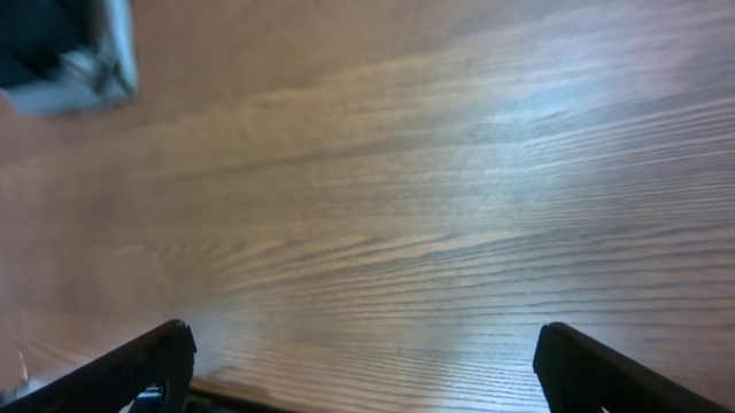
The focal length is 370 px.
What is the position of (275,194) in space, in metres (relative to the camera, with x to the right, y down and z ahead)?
(-0.099, -0.012, 0.416)

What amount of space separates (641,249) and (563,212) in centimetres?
5.7

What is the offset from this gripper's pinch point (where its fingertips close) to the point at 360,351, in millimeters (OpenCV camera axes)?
(-4, 117, 290)

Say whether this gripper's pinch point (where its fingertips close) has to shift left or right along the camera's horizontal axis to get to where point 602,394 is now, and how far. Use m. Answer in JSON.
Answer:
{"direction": "right", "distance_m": 0.046}

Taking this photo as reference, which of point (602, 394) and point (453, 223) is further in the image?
point (453, 223)

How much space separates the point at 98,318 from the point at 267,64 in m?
0.516

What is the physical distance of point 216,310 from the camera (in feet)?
1.566

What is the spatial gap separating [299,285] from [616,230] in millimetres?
302

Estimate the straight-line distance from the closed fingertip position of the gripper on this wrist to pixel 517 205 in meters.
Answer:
0.246

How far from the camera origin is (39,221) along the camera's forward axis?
2.191ft

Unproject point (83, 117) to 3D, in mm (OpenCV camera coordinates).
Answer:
(-437, -136, 573)

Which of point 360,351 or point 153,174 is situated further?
point 153,174

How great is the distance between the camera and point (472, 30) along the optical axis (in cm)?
30.8

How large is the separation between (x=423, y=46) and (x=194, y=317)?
43.7 centimetres

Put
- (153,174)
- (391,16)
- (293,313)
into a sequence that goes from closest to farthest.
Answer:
1. (391,16)
2. (293,313)
3. (153,174)

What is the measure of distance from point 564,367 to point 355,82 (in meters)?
0.322

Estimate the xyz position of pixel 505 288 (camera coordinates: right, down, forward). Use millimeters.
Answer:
(120, 71, 314)

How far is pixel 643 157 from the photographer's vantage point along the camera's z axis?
0.263 m

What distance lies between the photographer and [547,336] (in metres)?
0.091

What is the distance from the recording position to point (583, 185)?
11.08 inches

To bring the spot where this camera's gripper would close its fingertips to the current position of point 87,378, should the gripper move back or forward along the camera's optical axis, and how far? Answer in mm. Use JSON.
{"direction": "back", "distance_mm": 32}

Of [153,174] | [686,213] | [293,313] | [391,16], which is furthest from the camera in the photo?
[153,174]

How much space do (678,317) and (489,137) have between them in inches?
7.37

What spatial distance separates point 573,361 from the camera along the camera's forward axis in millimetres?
79

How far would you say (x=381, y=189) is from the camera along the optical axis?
35.7 cm

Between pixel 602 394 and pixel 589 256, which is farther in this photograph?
pixel 589 256

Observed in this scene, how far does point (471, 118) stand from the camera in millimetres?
314
